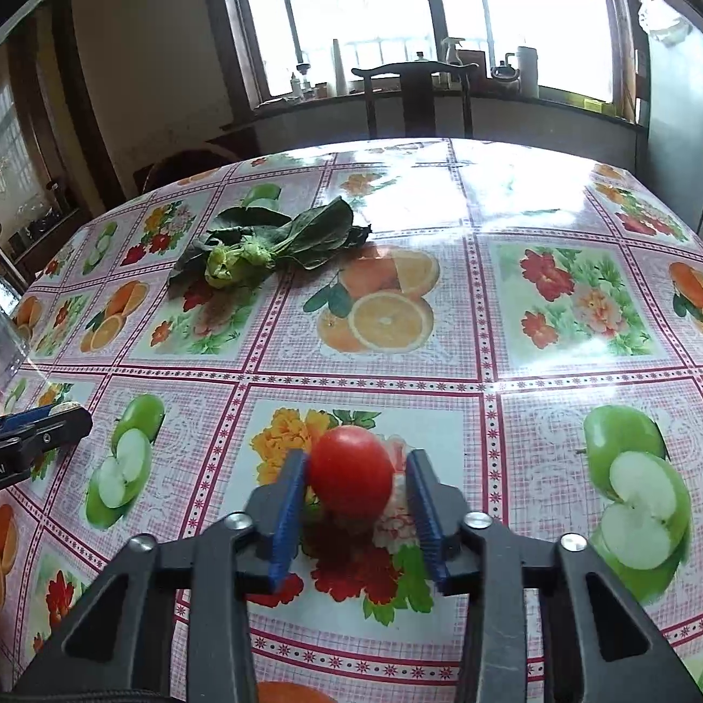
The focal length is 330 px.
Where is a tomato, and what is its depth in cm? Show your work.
Pixel: (352, 476)
Edges: (308, 466), (392, 476)
Size in the image = sqrt((392 - 308)**2 + (476 - 466)**2) = 85 px
Actual size ~ 2.9 cm
Distance from the camera = focal length * actual size / size in the image = 330 * 2.9 / 85 = 11.3 cm
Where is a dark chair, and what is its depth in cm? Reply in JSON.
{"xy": [417, 98], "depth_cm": 89.5}
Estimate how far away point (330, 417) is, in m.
0.151
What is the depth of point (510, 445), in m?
0.125
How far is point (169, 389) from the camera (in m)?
0.179
